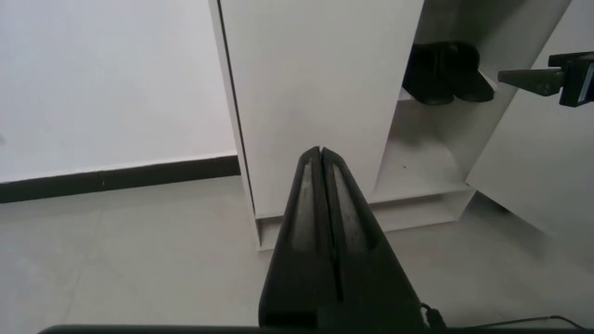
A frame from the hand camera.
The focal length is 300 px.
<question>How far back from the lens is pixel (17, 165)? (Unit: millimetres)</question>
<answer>589 millimetres</answer>
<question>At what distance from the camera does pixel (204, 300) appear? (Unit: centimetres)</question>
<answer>52 centimetres</answer>
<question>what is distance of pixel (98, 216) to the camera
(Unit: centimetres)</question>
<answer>62 centimetres</answer>
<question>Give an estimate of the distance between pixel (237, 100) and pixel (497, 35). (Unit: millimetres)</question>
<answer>408 millimetres</answer>
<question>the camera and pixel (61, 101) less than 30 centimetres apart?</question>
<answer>No</answer>
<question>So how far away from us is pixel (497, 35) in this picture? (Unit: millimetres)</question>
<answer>452 millimetres</answer>
